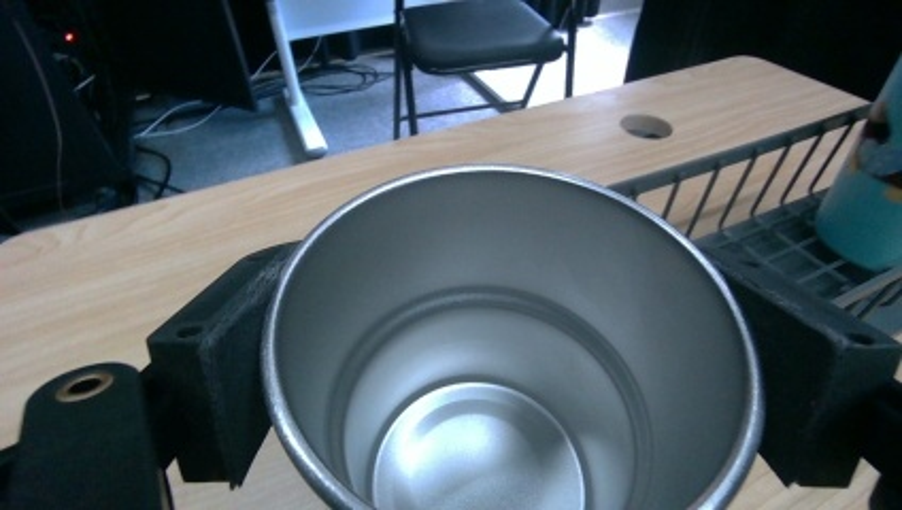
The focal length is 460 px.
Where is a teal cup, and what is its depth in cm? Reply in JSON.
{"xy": [866, 200], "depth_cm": 24.0}
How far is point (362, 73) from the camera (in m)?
1.97
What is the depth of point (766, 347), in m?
0.07
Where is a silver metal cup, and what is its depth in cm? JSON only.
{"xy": [511, 351], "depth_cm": 11.0}
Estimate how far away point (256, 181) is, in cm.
39.1
